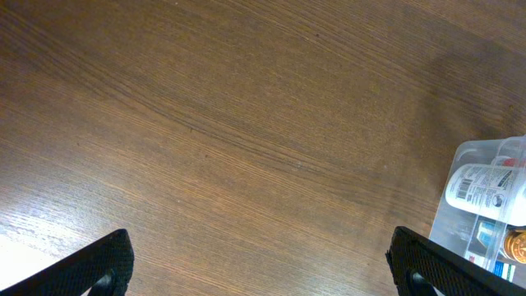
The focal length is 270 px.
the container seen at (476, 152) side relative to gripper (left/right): right
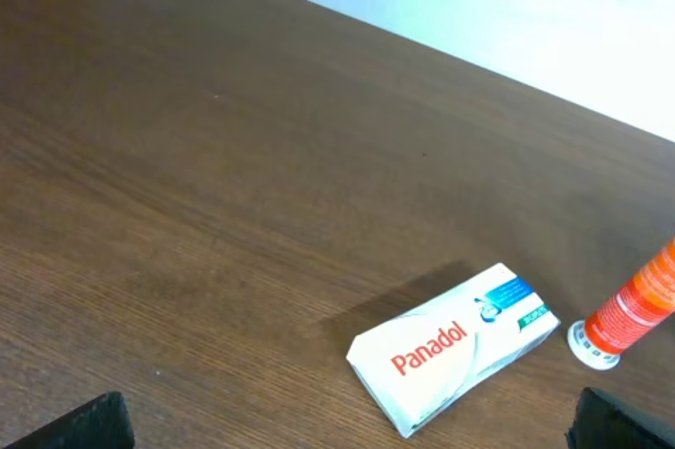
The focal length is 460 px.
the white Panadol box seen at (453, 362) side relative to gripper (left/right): right
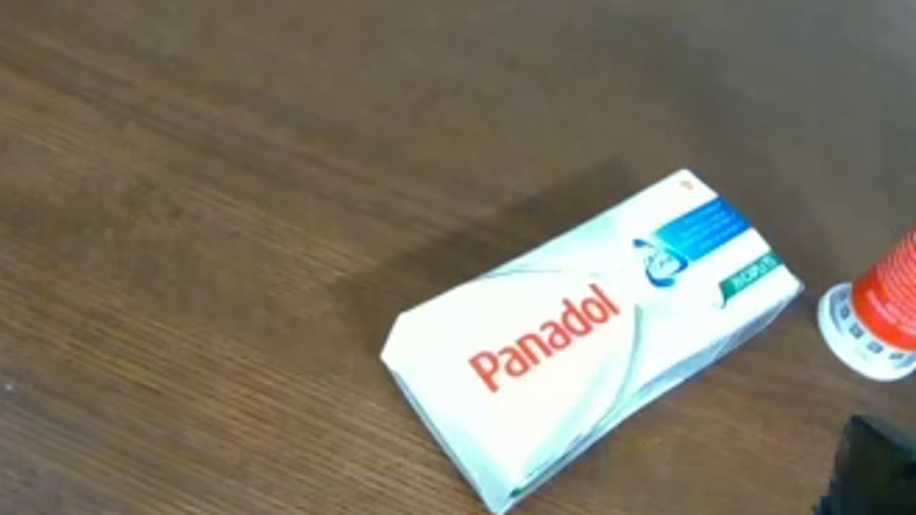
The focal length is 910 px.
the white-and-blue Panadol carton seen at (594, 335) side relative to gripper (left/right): right
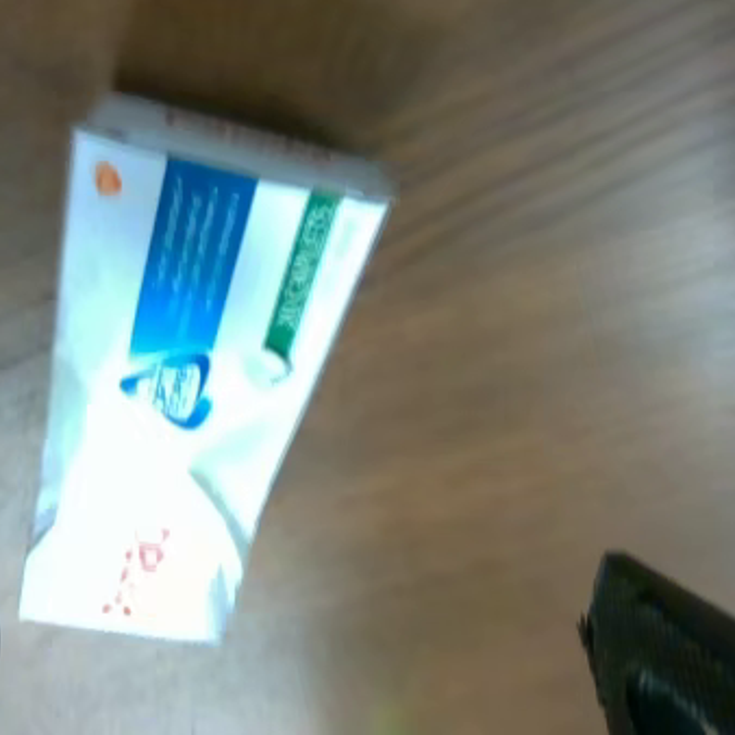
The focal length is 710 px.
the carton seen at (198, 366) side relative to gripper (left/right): left
